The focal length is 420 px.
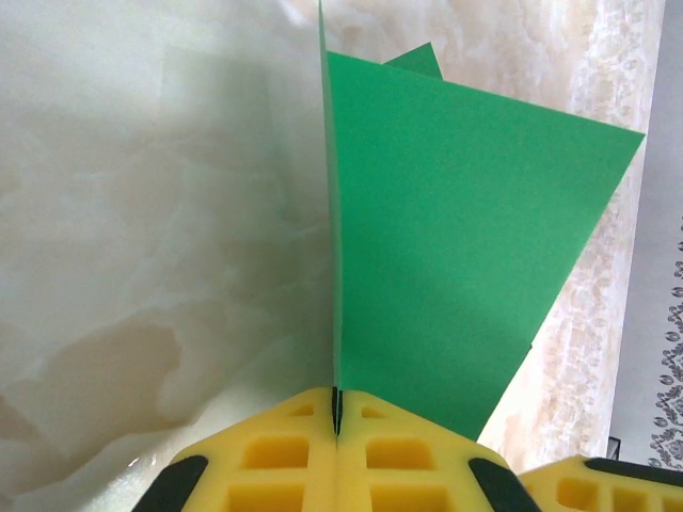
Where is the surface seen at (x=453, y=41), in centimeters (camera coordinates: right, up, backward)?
(4.5, 8.4, -15.9)

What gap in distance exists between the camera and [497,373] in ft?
0.39

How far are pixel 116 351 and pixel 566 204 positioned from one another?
0.10m

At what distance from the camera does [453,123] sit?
96mm

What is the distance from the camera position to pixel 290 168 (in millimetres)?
110

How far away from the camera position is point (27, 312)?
71 millimetres

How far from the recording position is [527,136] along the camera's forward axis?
9.2cm

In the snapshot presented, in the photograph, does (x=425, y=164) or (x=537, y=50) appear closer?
(x=425, y=164)

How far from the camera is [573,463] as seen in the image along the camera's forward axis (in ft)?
0.42

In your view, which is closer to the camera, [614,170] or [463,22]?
[614,170]

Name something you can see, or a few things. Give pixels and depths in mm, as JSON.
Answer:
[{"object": "paper", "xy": [459, 245], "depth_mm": 107}]

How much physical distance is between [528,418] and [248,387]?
0.24 metres

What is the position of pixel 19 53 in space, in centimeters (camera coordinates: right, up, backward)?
(-5.1, 3.3, -6.7)

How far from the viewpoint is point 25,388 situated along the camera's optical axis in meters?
0.07

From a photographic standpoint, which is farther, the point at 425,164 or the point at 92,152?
the point at 425,164

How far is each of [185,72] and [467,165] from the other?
66 mm

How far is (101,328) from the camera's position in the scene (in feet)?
0.26

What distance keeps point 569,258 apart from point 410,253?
3.8 centimetres
